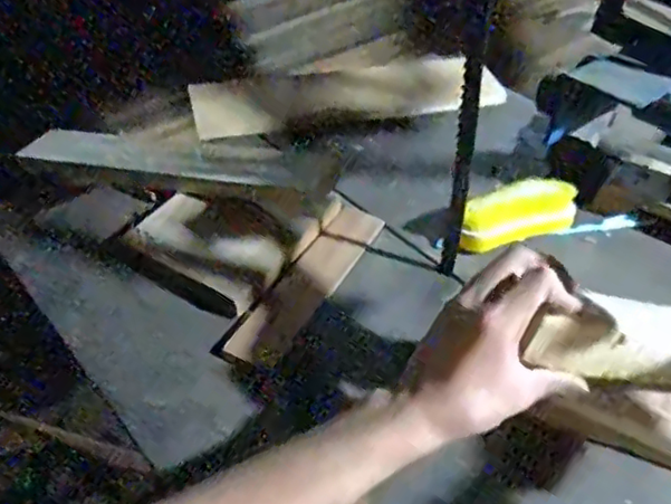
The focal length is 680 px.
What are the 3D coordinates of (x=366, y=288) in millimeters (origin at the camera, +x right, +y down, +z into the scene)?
(28, 35, 626)

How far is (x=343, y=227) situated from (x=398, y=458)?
0.296 m

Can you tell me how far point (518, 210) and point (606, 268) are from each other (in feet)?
0.351

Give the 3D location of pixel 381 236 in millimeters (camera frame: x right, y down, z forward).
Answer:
(45, -14, 683)

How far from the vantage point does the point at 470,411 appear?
0.428m

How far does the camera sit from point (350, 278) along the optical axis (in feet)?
2.073

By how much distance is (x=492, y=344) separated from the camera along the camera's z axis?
41.5 cm

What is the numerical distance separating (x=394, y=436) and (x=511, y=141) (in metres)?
0.493

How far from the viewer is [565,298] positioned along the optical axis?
0.440 metres

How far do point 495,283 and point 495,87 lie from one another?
50.0cm

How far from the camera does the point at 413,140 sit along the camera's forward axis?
0.733 m

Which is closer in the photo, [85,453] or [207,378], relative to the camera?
[85,453]

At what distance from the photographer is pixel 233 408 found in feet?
1.770

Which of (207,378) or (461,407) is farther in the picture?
(207,378)

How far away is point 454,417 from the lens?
0.428m

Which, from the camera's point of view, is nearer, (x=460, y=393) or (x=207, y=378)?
(x=460, y=393)

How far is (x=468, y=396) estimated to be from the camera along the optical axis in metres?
0.424

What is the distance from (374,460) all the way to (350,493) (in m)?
0.026

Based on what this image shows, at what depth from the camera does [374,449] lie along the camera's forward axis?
1.410 feet

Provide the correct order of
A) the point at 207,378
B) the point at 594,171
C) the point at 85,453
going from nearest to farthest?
the point at 85,453 → the point at 207,378 → the point at 594,171

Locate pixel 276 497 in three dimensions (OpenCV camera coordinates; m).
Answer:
(-0.037, 0.155, 0.417)

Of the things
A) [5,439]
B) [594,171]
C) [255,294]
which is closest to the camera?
[5,439]

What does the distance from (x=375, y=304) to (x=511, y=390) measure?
0.647 feet
